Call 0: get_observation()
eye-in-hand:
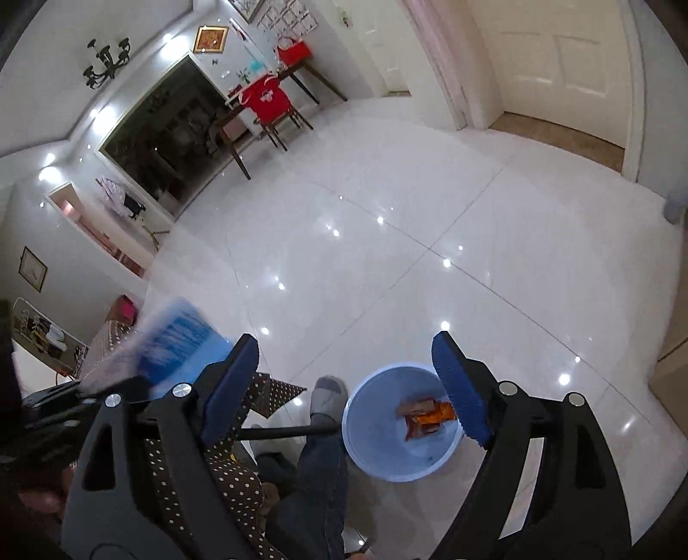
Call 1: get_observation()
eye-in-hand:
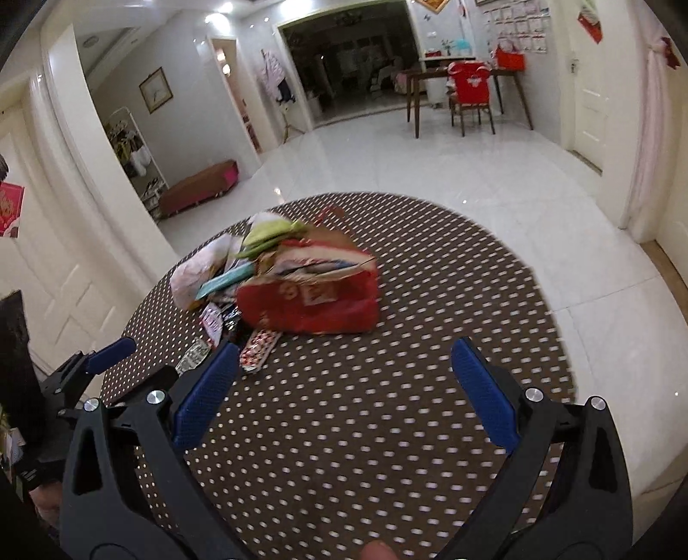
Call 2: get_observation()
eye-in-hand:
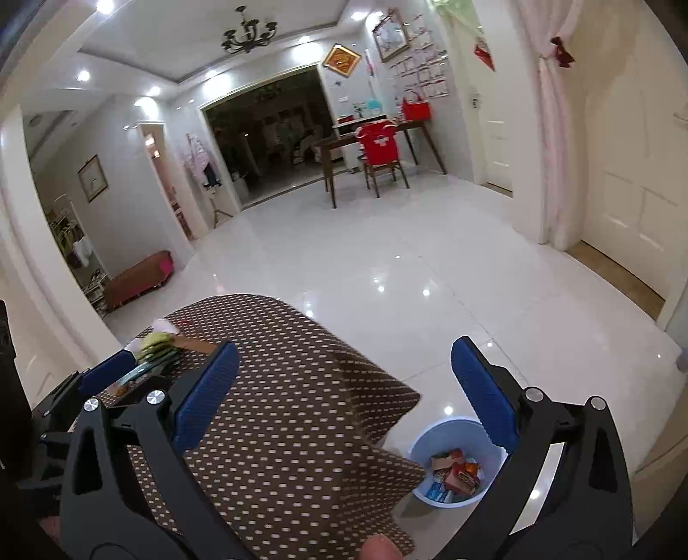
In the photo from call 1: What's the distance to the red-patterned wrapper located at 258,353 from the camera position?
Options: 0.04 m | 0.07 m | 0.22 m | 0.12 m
0.22 m
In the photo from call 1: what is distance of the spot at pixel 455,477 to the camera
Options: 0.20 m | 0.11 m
0.11 m
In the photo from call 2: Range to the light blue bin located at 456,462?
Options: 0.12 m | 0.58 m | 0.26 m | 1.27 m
0.58 m
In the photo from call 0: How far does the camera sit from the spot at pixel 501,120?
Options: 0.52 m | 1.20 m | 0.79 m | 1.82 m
1.20 m
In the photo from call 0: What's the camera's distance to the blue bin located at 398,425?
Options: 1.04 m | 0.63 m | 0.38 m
0.63 m
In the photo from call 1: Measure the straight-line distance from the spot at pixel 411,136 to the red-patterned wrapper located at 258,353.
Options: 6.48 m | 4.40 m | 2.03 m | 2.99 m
2.99 m
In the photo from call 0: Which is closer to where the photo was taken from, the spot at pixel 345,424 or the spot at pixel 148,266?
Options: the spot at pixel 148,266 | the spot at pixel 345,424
the spot at pixel 345,424
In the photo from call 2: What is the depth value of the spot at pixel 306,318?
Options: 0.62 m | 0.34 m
0.34 m
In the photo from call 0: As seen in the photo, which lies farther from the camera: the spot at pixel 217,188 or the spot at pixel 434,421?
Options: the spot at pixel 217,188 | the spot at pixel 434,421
the spot at pixel 217,188
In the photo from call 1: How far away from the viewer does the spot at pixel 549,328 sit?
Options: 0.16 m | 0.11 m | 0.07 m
0.16 m
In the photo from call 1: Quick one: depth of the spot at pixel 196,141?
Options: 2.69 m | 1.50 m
2.69 m
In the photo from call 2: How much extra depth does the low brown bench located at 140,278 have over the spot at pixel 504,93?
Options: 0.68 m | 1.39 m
1.39 m
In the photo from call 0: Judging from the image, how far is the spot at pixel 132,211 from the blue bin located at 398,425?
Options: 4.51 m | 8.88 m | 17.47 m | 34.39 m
4.51 m
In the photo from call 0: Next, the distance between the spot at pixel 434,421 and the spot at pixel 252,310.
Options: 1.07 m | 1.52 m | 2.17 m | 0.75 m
1.07 m
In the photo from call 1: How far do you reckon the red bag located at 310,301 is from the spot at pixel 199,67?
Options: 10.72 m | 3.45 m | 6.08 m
3.45 m
